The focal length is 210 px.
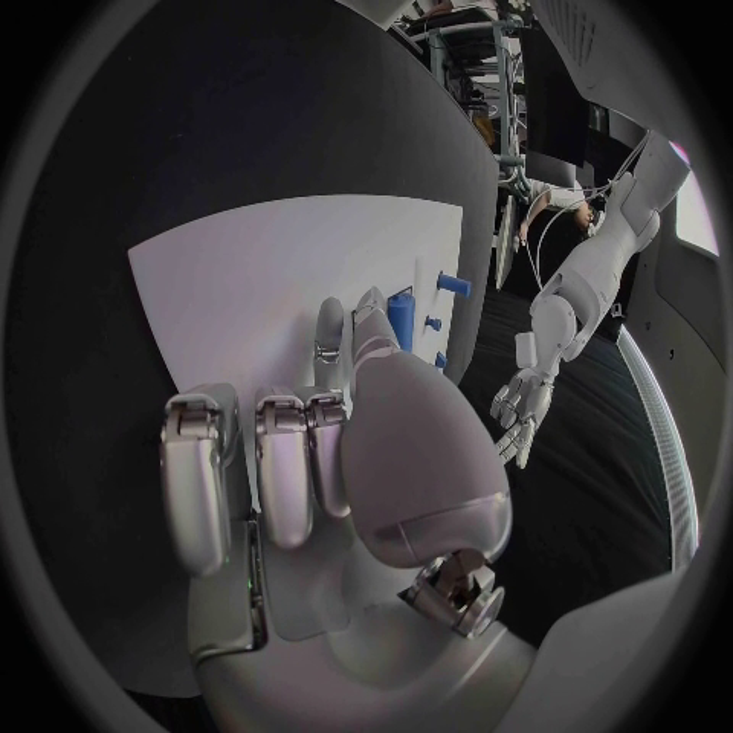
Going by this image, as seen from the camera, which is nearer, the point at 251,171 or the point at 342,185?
the point at 251,171

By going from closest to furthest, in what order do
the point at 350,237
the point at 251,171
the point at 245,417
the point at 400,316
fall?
the point at 251,171 < the point at 245,417 < the point at 350,237 < the point at 400,316

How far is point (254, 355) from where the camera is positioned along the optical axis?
0.110 m

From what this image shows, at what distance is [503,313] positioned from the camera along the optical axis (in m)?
1.777

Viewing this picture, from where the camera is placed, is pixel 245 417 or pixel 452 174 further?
pixel 452 174

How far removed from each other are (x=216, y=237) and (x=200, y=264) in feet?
0.042

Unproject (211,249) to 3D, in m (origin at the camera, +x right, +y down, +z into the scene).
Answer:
(-0.071, -0.045, 0.076)

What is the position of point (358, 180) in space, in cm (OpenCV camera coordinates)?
(-0.3, -11.0, 12.9)

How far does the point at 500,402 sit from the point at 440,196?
1.022 feet

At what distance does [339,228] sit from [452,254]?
9.33 inches

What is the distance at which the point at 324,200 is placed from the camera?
11.4cm

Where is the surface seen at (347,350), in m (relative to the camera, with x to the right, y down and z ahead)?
(-0.012, -0.011, 0.167)

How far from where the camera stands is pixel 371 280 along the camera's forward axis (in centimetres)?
16.8

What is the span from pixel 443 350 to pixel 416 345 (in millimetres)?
153

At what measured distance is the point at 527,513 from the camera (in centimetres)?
61.9

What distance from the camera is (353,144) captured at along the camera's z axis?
0.115 meters

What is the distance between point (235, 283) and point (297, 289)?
0.038 metres

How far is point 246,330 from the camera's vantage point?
0.103 meters

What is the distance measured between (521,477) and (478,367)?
656 mm

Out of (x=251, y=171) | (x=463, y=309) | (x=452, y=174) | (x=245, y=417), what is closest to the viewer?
(x=251, y=171)

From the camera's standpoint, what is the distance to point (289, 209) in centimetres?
10.0

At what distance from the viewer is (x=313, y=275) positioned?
12.6 centimetres

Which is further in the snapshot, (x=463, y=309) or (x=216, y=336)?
(x=463, y=309)
